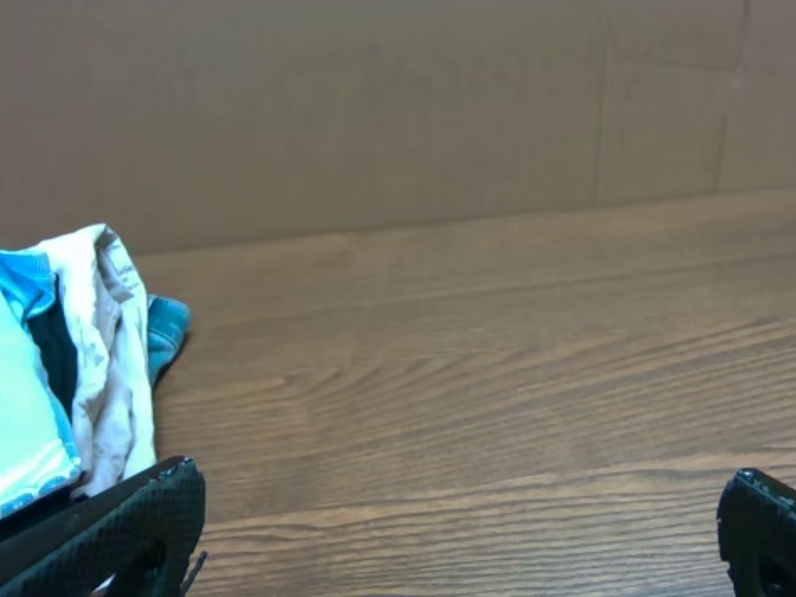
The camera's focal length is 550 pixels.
- What advance is still needed to bring the fingertips level with the blue cloth @ x=2, y=459 (centimeters)?
= 9.5
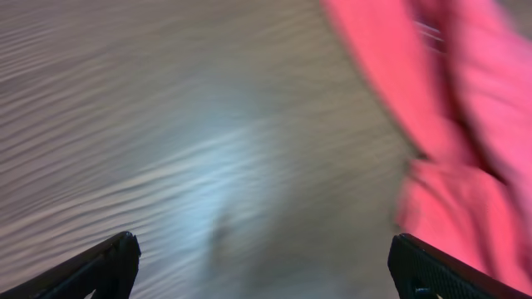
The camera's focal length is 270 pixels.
- What advance is still needed to bring the fingertips level with the red cloth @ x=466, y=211 (centimeters)?
= 11.2
